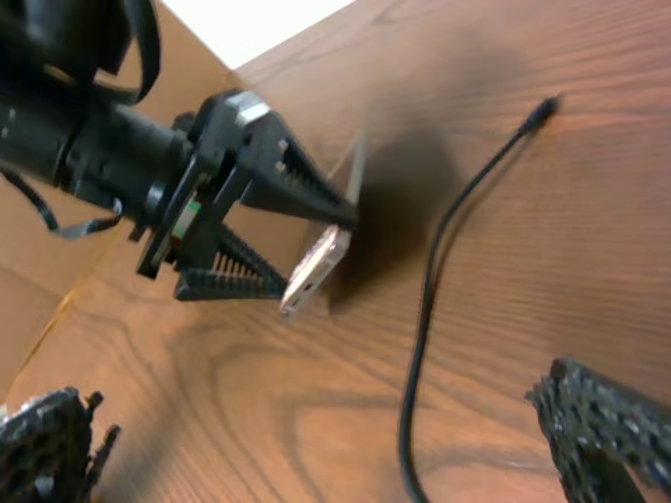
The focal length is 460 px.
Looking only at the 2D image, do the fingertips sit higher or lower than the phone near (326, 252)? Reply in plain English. In the 2D image, the fingertips appear lower than the phone near (326, 252).
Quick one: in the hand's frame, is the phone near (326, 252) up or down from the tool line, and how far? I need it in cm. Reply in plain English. Go 3.9 centimetres down.
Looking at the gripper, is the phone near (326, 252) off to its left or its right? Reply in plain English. Should be right.
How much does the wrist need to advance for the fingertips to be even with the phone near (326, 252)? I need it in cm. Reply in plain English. 16.6 centimetres or so.
